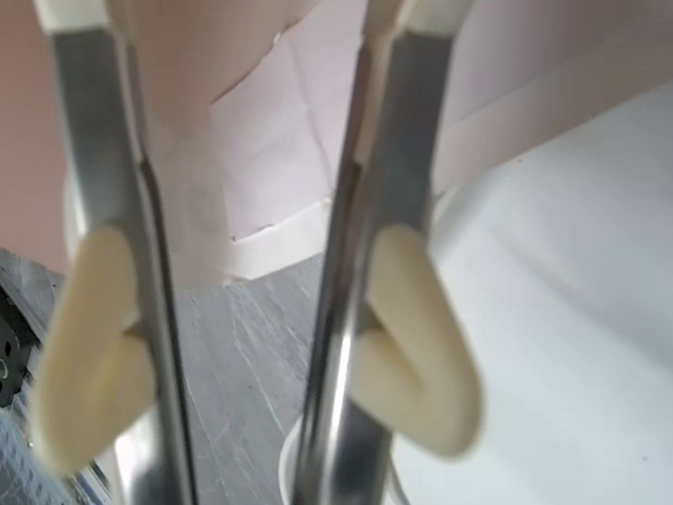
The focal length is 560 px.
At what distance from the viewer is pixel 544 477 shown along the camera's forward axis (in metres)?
0.182

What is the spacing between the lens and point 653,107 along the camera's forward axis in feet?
0.491

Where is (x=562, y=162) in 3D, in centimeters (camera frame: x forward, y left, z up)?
(16.1, -5.8, 2.2)

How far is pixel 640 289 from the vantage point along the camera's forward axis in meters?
0.159

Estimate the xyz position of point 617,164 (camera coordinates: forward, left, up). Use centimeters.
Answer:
(15.6, -6.9, 2.1)

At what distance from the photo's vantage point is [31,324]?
12.78 inches

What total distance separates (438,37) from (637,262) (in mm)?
120

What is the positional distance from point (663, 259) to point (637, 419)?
42 millimetres

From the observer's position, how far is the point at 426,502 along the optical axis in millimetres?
205

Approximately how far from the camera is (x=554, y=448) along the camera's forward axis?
7.02 inches

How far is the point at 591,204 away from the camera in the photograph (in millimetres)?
160

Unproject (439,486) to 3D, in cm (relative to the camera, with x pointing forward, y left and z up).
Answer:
(20.1, -3.4, -7.6)

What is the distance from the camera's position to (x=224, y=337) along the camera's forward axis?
0.244 meters

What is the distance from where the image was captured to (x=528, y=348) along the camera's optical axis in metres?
0.176
